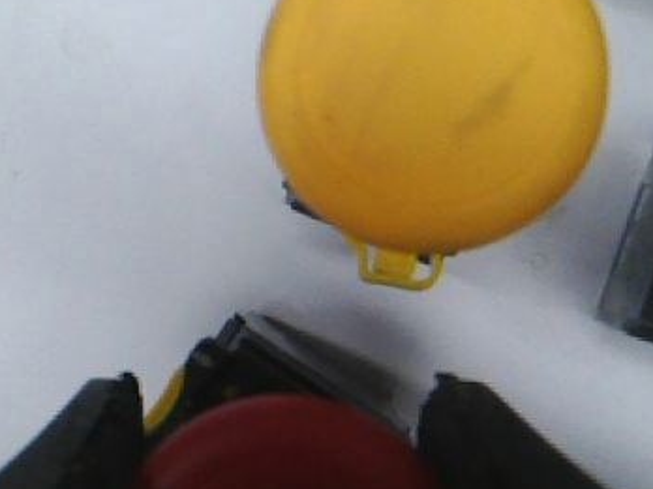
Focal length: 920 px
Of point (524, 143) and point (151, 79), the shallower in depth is point (524, 143).
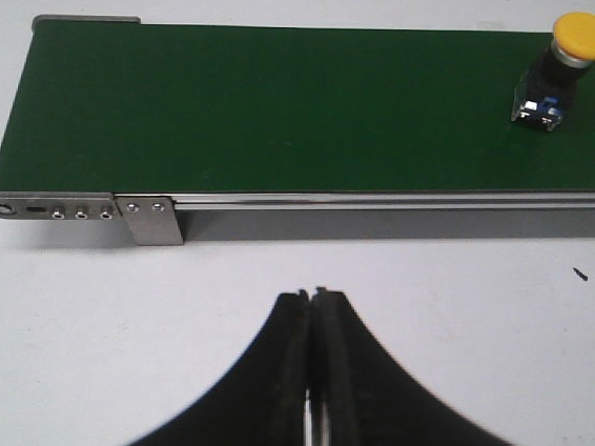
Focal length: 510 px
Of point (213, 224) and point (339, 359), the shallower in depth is point (339, 359).
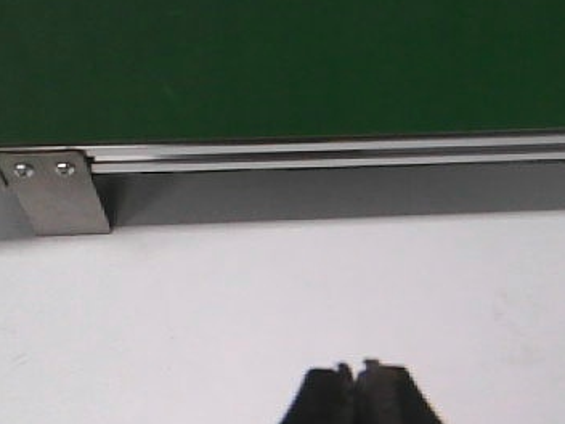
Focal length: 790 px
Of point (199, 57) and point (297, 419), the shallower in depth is point (297, 419).
